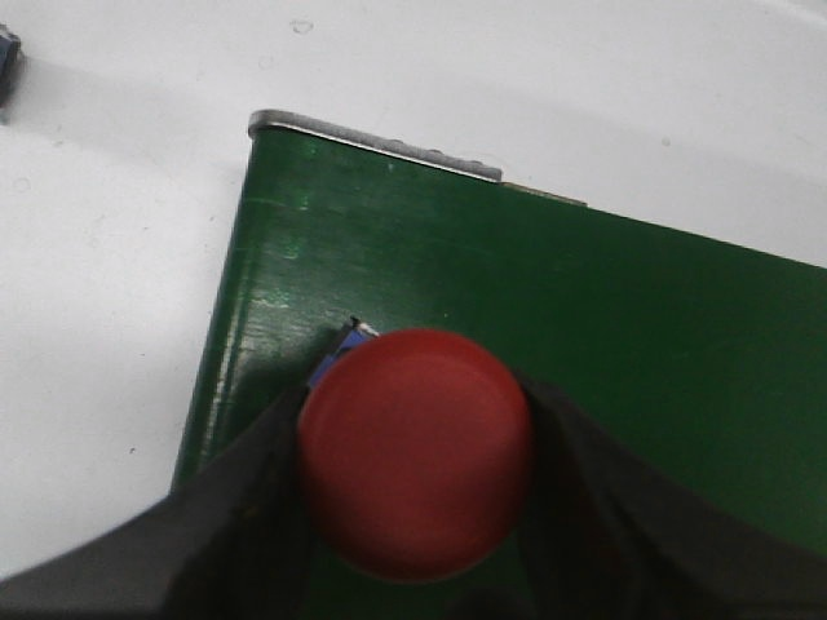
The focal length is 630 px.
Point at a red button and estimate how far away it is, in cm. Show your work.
Position in the image: (415, 426)
Edges: (415, 330), (415, 580)
Span in the image = 580 - 330 = 250 px
Physical span ~ 4.0 cm
Depth = focal length * physical span / span in the image = 630 * 4.0 / 250 = 10.1 cm
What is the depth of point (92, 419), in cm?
22.9
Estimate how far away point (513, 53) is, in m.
0.299
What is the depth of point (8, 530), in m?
0.217
